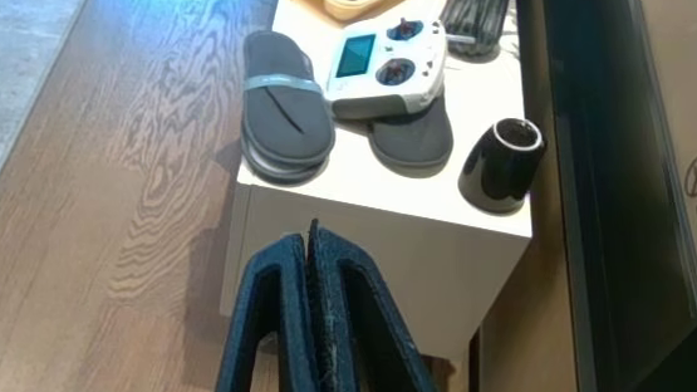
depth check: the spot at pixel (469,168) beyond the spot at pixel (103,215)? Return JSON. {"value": false}
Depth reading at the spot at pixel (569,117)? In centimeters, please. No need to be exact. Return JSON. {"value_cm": 121}
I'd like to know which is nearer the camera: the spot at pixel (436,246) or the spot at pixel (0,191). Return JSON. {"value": "spot at pixel (436,246)"}
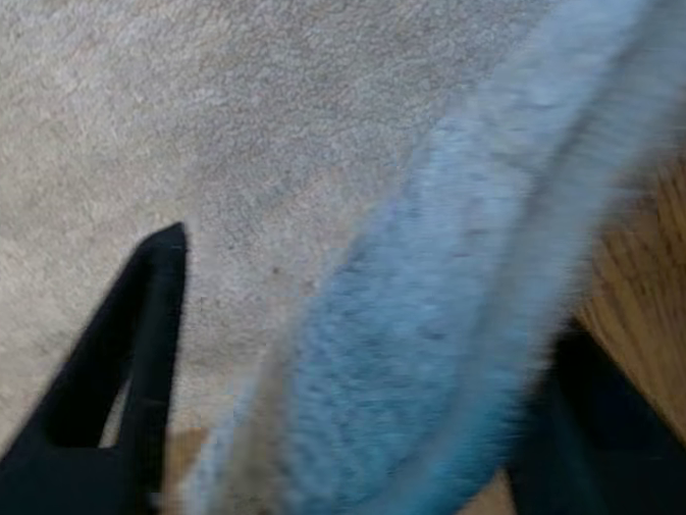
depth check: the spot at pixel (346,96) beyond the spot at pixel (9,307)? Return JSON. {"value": false}
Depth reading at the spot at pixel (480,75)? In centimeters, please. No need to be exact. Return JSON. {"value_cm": 29}
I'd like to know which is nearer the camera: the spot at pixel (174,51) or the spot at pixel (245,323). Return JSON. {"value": "spot at pixel (174,51)"}
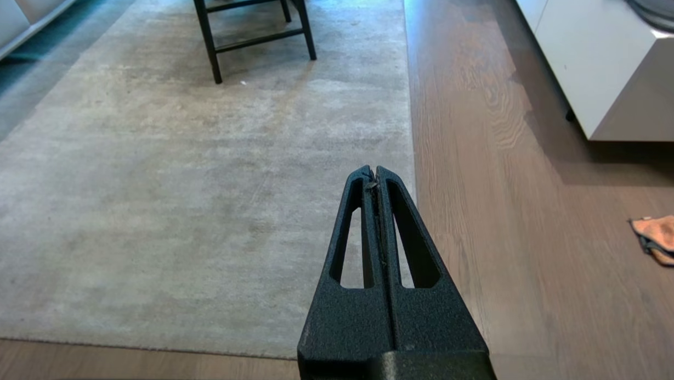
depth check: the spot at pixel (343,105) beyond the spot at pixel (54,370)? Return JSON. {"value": true}
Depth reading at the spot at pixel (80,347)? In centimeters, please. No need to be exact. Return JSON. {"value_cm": 82}
